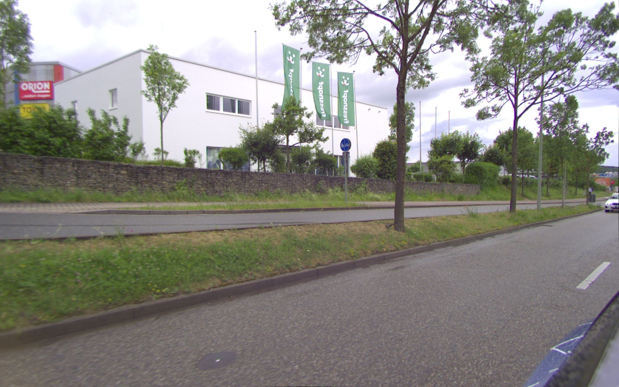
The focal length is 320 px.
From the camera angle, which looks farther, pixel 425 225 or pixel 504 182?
pixel 504 182

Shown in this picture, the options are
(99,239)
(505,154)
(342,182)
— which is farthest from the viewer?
(505,154)

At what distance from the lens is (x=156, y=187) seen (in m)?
13.3

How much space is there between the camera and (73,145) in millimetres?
12581

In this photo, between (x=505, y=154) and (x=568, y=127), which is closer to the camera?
(x=568, y=127)

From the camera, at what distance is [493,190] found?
35.0 meters

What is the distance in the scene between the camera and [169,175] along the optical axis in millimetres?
13961

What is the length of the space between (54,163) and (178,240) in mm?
9444

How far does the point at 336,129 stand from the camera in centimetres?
3309

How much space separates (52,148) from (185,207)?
6464 mm

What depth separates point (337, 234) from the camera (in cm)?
742

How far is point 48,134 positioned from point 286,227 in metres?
11.0

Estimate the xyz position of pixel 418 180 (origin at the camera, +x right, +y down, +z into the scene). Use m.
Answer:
(9.17, -0.74, 25.96)

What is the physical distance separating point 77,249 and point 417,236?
747 cm

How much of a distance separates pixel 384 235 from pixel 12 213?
8.86 m

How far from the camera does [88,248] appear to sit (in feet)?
15.1

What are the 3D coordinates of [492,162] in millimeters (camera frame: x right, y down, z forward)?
(20940, -2943, 35818)

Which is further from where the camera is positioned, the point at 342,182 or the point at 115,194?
the point at 342,182

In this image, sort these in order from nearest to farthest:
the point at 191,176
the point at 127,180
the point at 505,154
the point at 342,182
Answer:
the point at 127,180
the point at 191,176
the point at 342,182
the point at 505,154

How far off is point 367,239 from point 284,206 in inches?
209

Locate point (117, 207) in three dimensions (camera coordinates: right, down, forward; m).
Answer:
(-5.36, 0.48, 9.12)

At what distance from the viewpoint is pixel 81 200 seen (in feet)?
36.2

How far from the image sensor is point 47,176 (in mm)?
11426
